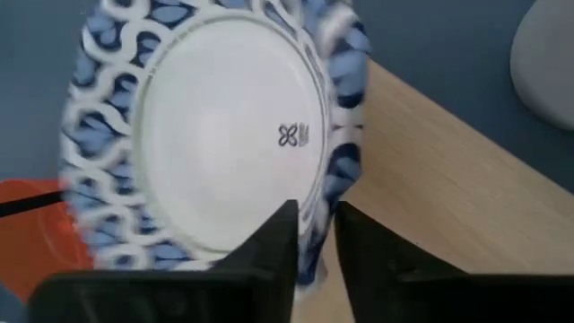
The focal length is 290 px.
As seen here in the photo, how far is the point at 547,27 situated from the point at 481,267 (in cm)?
12.6

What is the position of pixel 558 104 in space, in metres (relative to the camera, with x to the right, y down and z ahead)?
(0.138, -0.030, 0.147)

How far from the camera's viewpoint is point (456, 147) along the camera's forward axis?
0.152 metres

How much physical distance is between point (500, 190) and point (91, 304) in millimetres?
175

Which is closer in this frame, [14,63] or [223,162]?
[223,162]

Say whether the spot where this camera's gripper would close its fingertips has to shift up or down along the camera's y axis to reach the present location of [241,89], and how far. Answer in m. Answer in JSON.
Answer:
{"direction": "up", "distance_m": 0.056}

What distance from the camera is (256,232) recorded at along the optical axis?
0.077 metres

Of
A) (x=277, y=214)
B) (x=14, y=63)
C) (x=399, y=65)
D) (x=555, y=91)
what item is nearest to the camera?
(x=277, y=214)

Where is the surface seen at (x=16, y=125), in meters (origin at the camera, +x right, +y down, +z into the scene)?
(-0.311, -0.043, 0.328)

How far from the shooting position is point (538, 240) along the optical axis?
0.146m

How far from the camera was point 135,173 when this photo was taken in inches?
6.62

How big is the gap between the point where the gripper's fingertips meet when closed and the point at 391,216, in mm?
77

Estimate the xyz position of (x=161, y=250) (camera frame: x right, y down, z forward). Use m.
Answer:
(-0.070, 0.049, 0.159)

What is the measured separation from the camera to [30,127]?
322 mm

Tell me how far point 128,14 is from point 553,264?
254 millimetres

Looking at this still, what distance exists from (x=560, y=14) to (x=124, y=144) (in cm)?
23.0

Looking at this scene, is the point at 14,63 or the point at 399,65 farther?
the point at 14,63

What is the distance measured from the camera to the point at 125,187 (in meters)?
0.167

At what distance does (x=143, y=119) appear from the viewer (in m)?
0.167

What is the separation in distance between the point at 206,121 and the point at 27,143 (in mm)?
303

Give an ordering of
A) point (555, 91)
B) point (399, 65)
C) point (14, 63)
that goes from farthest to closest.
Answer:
point (14, 63)
point (399, 65)
point (555, 91)

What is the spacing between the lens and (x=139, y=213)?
165 millimetres

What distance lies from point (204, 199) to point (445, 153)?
5.26 inches

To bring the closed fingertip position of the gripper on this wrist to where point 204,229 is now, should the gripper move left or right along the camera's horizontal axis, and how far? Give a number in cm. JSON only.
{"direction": "left", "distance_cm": 5.8}

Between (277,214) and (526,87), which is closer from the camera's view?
(277,214)

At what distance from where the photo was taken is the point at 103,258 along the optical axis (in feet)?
0.514

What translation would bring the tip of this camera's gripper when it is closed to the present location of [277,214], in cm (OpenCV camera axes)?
(-1.4, -0.2, -2.0)
